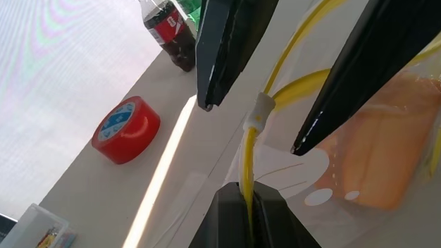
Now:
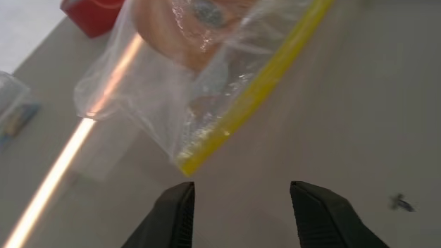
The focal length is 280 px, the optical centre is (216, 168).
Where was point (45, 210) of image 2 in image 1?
out of view
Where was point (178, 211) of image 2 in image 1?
on the gripper
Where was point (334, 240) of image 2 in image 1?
on the gripper
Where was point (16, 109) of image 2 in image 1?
[57, 242]
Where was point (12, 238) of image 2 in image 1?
out of view
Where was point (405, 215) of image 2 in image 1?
out of view
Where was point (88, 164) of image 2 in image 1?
out of view
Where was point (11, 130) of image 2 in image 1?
out of view
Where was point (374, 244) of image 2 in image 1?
on the gripper
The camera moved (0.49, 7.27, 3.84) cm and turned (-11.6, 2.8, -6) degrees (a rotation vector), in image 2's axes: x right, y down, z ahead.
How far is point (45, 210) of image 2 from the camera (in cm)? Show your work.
Same point in image 1: out of view, so can't triangulate
Depth ≈ 23.6 cm
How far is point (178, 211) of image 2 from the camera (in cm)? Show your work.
Same point in image 1: it moves with the camera, so can't triangulate
Depth ≈ 7.5 cm
